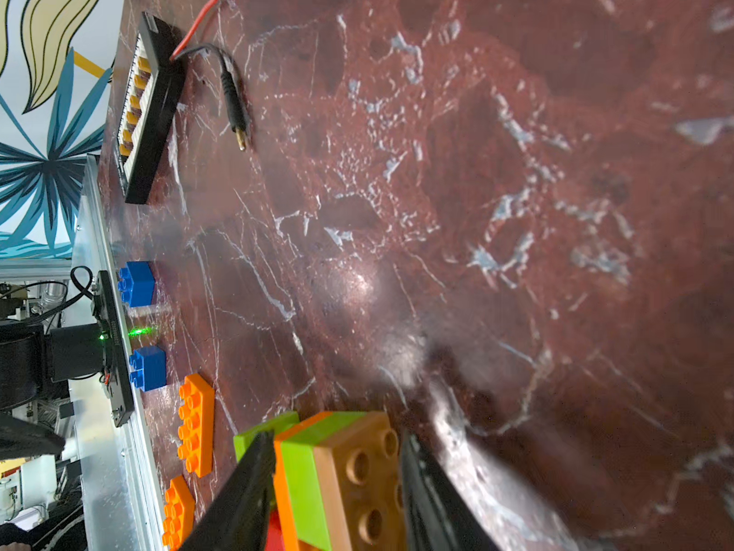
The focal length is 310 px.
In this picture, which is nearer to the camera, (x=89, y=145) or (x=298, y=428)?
(x=298, y=428)

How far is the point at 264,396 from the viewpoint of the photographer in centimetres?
17.7

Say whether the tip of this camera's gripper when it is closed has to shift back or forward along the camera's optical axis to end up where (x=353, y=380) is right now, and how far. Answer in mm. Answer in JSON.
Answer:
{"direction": "forward", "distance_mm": 37}

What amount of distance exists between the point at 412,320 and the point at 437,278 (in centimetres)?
1.8

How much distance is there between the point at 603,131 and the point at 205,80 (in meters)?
0.227

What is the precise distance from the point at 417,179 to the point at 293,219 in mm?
69

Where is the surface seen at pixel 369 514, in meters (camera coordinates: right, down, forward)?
(0.000, 0.070, 0.099)

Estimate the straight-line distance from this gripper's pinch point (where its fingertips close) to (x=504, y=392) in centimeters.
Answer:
5.3

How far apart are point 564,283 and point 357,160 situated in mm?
81

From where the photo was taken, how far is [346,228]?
131 mm

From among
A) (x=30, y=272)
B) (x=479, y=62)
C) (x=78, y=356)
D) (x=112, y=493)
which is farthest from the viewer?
(x=30, y=272)

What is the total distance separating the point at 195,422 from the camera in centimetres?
21.4

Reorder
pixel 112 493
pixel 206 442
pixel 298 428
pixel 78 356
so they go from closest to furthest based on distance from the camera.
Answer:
1. pixel 298 428
2. pixel 206 442
3. pixel 78 356
4. pixel 112 493

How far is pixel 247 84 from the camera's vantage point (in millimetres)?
170

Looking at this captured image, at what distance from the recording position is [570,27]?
8.2 centimetres

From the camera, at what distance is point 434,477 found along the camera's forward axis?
3.00 inches

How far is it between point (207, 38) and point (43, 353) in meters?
0.379

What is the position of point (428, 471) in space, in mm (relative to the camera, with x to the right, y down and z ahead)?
(14, 44, 78)

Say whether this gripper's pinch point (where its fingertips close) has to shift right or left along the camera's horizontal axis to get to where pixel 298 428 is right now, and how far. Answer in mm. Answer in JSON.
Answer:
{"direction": "left", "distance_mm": 18}

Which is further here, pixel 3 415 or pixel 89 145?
pixel 89 145

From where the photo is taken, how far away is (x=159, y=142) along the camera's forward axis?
251 millimetres

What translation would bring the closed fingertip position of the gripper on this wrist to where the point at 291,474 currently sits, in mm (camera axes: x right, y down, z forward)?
(-18, 18, 16)

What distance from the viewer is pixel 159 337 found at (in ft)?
0.946

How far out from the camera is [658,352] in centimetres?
7.6

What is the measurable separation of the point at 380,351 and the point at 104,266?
505mm

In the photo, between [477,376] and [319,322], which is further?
[319,322]

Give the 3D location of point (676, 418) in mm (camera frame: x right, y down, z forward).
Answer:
(67, 29, 76)
